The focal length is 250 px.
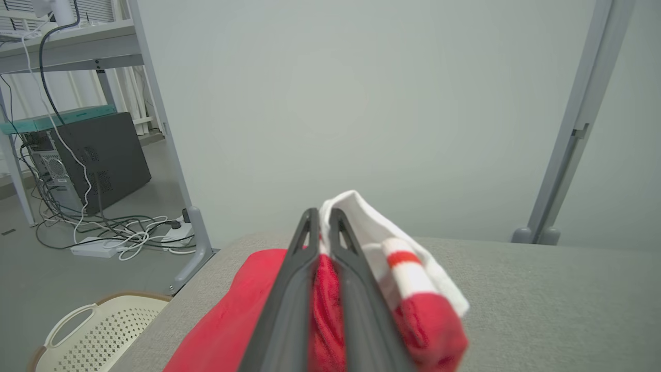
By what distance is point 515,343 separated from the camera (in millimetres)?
230

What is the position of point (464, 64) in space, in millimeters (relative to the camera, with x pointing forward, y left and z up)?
(516, -279, 281)

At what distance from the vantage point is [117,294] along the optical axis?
2.001 feet

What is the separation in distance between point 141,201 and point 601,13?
193.3 cm

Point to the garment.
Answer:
(413, 289)

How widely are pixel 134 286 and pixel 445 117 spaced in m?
1.092

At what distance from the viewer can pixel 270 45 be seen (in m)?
0.564

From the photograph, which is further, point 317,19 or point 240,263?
point 317,19

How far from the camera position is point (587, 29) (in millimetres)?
448

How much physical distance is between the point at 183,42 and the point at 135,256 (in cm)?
85.6

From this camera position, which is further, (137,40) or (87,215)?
(87,215)

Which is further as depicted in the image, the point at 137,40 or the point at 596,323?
the point at 137,40

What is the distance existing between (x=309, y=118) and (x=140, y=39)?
0.461 m

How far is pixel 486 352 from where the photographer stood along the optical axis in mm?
225

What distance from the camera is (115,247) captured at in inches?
40.44

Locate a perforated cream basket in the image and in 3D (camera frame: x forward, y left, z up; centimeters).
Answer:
(87,331), at (56.3, 57.1, -31.0)

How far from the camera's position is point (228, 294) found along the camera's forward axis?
0.973 feet

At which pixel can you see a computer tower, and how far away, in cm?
[98, 160], 126.4 cm

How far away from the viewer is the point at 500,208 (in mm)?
634

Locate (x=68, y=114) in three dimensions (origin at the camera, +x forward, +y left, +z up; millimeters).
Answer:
(1039, 1140, 369)
